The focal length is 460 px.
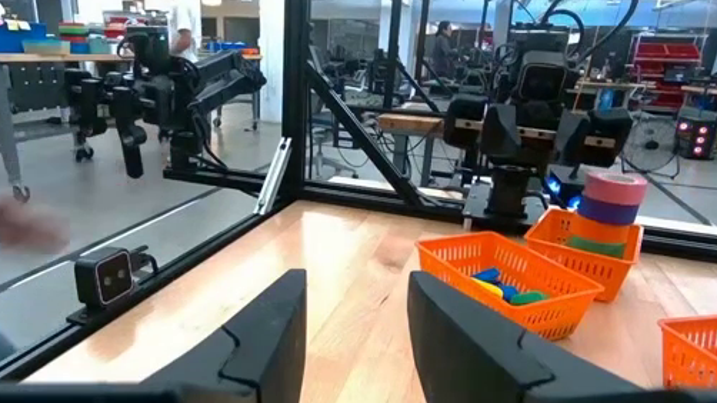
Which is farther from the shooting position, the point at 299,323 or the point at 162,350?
the point at 162,350

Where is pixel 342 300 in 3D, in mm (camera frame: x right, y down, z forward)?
(-18, 105, 489)

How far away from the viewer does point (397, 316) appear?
46.7 centimetres

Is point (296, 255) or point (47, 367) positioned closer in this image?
point (47, 367)

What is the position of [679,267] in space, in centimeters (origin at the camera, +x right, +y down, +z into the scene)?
(41.7, 8.7, 63.2)

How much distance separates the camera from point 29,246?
85.85 inches

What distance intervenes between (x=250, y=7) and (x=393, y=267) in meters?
4.297

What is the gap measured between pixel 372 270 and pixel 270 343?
50.4cm

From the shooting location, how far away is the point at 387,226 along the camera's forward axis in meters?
0.712

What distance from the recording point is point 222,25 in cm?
427.3

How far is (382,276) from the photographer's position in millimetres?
551

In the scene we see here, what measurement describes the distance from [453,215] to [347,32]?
3414 millimetres

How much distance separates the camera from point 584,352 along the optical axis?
16.97 inches

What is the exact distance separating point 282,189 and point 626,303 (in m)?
0.528

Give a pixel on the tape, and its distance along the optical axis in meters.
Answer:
(614,187), 0.522 meters

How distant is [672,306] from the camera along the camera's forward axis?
529 mm

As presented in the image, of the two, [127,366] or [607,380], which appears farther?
[127,366]

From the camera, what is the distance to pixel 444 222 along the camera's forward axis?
29.48 inches
